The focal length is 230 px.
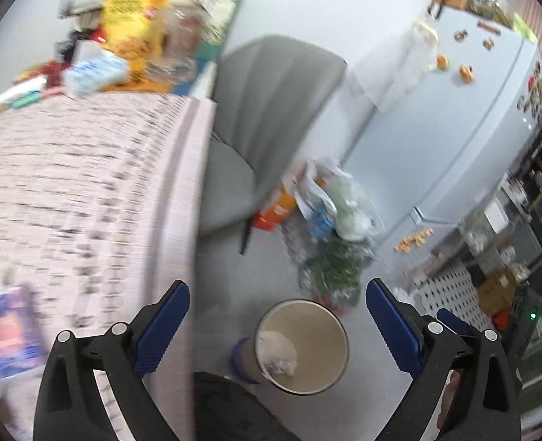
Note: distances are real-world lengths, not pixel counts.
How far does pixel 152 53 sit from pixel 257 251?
3.092ft

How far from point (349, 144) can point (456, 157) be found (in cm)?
60.9

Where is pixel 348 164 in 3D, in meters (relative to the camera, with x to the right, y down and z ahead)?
(0.398, -0.289, 1.098)

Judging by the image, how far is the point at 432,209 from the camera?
26.13 inches

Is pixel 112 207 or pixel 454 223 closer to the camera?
pixel 112 207

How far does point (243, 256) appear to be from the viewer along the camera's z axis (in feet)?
3.470

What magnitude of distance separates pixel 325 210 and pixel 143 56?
2.824ft

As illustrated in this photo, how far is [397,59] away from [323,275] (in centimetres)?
101.7

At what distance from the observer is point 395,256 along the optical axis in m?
0.908

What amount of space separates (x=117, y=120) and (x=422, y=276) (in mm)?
1713

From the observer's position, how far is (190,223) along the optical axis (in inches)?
8.22

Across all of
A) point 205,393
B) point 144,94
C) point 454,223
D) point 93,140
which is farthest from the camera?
point 454,223

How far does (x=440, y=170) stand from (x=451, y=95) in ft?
0.962

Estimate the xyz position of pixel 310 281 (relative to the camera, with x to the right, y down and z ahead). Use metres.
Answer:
(0.176, 0.275, 0.982)

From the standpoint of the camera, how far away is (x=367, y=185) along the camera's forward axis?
0.969m

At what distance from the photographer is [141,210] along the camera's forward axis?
18.9 cm

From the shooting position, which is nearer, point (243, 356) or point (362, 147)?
point (243, 356)

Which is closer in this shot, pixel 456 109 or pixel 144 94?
pixel 144 94

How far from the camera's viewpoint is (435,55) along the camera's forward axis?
50.7 centimetres

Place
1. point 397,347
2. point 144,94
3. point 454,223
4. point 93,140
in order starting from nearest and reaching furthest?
point 397,347 < point 93,140 < point 144,94 < point 454,223

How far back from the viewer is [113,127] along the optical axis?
248 mm

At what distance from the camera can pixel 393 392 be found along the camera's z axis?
2.607 feet

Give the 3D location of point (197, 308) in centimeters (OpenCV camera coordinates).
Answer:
(-29.8, 35.6, 83.6)
